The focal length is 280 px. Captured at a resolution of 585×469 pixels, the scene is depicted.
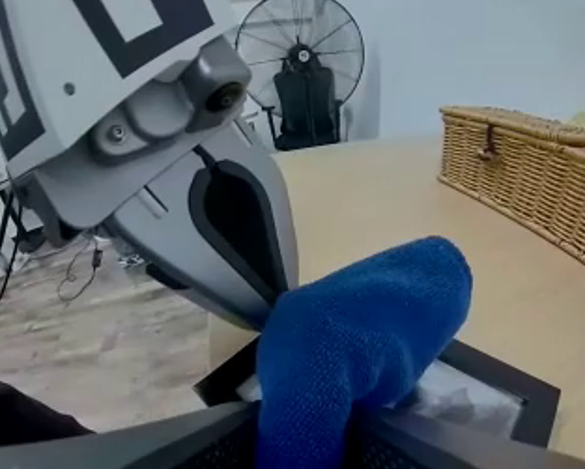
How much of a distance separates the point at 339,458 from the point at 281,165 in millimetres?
487

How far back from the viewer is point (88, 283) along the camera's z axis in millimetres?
1657

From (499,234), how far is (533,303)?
0.098 m

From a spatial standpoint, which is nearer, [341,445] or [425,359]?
[341,445]

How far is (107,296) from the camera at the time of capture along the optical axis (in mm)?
1501

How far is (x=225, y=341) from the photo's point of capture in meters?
0.171

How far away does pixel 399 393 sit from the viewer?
9.0cm

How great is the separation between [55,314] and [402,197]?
1.999 metres

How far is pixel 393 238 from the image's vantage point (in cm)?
25.4

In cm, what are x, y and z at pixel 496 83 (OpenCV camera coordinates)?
(73.5, -58.0, 85.1)

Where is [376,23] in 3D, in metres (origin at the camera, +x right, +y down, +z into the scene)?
(0.486, -1.290, 1.489)

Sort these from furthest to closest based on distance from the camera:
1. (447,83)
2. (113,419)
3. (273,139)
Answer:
(273,139), (447,83), (113,419)

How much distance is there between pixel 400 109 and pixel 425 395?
1.698 m

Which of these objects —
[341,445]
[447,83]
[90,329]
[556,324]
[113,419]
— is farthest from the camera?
[90,329]

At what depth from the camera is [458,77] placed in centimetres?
102.9

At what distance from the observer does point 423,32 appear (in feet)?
3.763

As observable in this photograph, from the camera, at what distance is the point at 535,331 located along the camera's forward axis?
13.7 cm

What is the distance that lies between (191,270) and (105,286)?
6.189ft

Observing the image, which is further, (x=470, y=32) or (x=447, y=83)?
(x=447, y=83)

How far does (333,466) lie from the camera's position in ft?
0.214

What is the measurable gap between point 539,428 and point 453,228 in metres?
0.202

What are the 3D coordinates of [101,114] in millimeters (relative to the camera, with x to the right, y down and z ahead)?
(-50, -32, 66)

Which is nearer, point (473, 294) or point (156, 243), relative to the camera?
point (156, 243)
